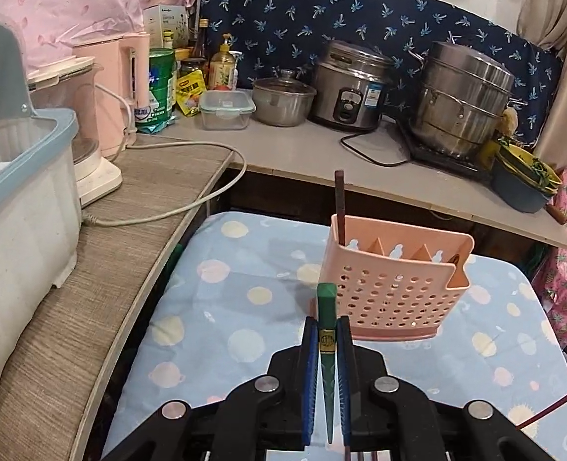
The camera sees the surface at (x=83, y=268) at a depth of 33 cm.
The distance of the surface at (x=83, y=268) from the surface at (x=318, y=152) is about 58 cm.
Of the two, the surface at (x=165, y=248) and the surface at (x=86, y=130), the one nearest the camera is the surface at (x=165, y=248).
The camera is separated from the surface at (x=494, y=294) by 45 cm.
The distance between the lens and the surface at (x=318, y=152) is 73 cm.
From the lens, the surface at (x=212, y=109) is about 71 cm away.
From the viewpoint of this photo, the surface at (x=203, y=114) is 73 cm away.
